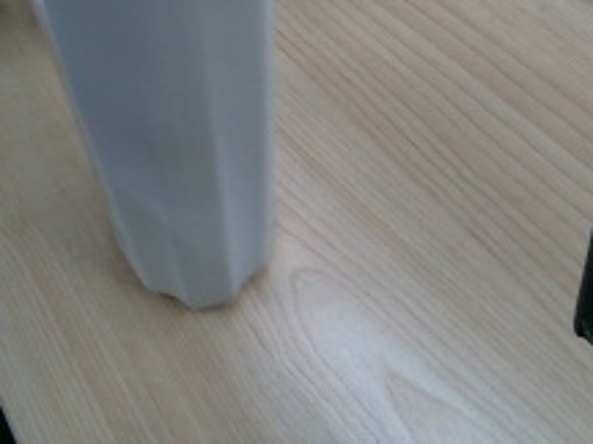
Query: The surface at <583, 6> or the surface at <89, 346>: which one is nearer the camera?
Result: The surface at <89, 346> is nearer the lens.
Query: What distance separates the surface at <514, 237> from the camera, in m? Roughly is fine.
Result: 0.21 m, roughly.
Query: is the camera less than 0.11 m away from the surface at <330, 239>
Result: no
